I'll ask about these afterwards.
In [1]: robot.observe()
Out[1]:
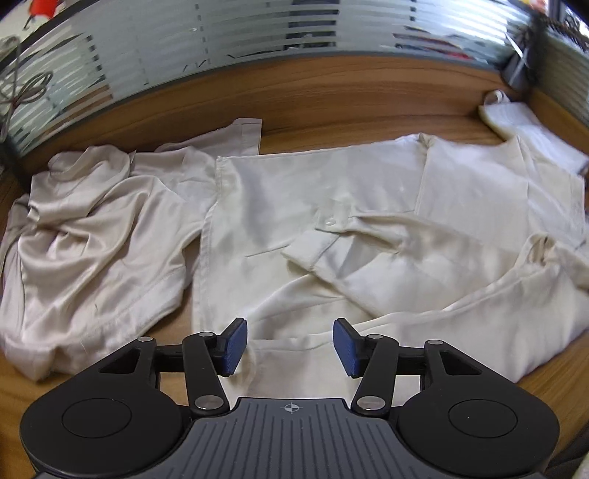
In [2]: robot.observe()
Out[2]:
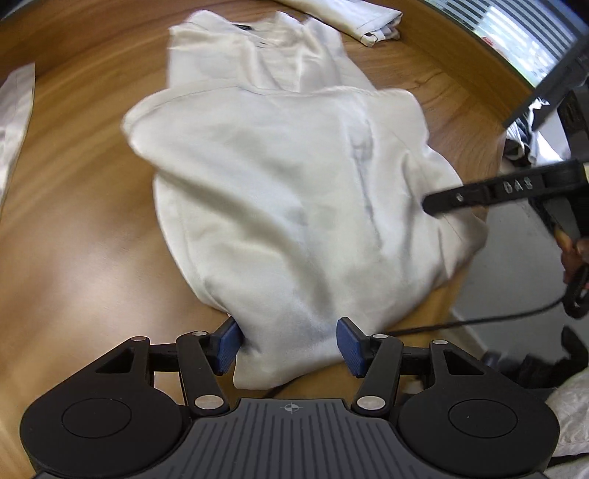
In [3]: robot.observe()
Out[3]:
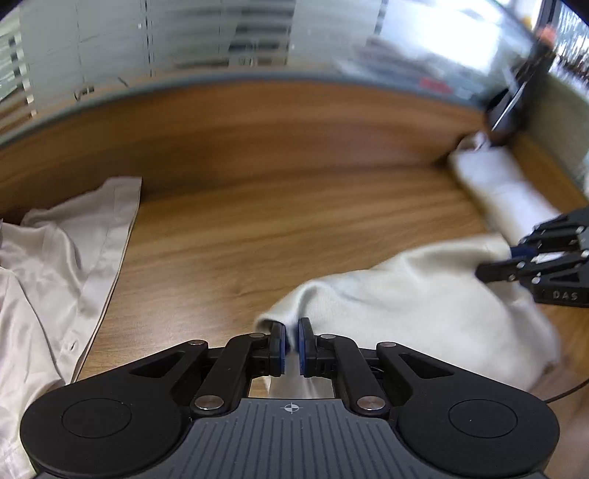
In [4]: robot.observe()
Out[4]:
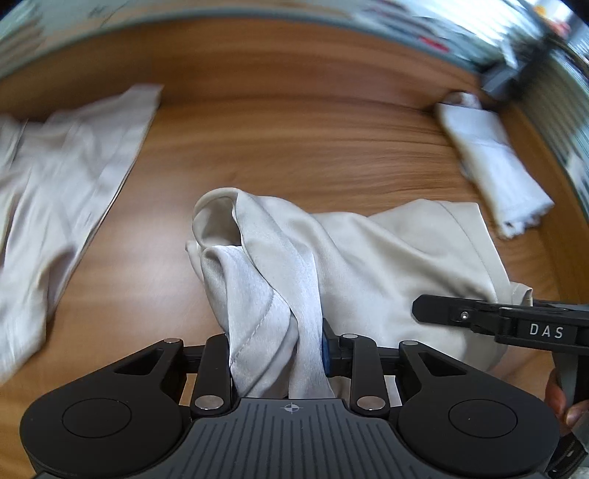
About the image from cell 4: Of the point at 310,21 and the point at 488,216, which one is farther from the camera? The point at 488,216
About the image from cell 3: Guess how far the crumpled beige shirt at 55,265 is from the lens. ~0.212 m
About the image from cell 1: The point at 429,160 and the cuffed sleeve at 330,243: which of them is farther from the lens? The point at 429,160
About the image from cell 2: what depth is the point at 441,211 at ~0.182 m
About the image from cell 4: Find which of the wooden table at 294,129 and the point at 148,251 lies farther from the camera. The wooden table at 294,129
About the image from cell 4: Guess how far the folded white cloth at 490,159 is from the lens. ~0.348 m
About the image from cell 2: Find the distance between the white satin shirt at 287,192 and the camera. ~0.149 m
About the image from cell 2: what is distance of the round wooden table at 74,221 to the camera ~0.160 m
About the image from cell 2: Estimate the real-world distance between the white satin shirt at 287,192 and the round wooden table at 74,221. ~0.165 m
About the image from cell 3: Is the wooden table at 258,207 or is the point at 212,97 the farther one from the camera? The wooden table at 258,207
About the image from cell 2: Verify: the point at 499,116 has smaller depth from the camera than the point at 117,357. No
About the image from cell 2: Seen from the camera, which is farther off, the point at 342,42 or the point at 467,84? The point at 467,84
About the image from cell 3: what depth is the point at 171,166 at ~0.279 m
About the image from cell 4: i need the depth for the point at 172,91 ~0.278 m
